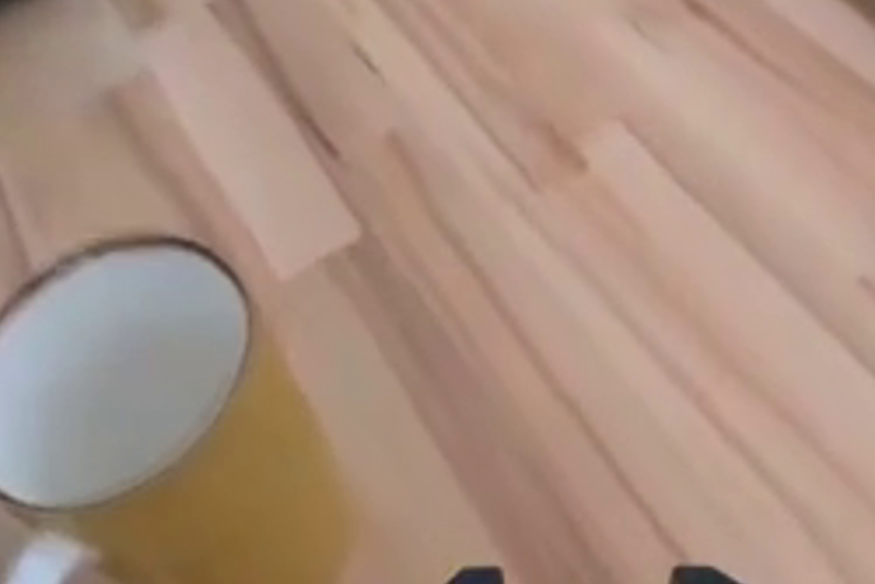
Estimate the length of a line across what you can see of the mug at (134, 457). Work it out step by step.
Actual span ≈ 8.6 cm
Opposite edges: (15, 506), (300, 390)
Span in pixels = √((300 − 15)² + (506 − 390)²) = 308 px
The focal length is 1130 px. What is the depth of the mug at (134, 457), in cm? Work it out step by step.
Depth = focal length × actual span ÷ span in pixels = 1130 × 8.6 ÷ 308 = 31.6 cm
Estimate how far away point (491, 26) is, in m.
0.550
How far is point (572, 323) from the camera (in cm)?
44.6
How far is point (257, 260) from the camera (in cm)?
49.9
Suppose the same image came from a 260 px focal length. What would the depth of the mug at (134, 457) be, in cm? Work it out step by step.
Depth = focal length × actual span ÷ span in pixels = 260 × 8.6 ÷ 308 = 7.3 cm
